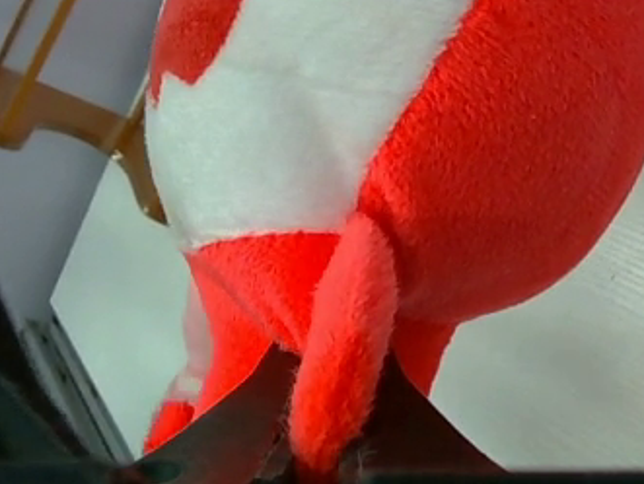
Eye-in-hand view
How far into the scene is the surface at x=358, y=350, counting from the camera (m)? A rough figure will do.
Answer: 0.09m
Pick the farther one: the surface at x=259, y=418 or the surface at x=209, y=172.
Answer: The surface at x=209, y=172
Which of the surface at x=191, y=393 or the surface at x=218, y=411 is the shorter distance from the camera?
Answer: The surface at x=218, y=411
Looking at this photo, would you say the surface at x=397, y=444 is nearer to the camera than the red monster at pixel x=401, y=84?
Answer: Yes
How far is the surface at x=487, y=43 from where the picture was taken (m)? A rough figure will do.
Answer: 0.11m
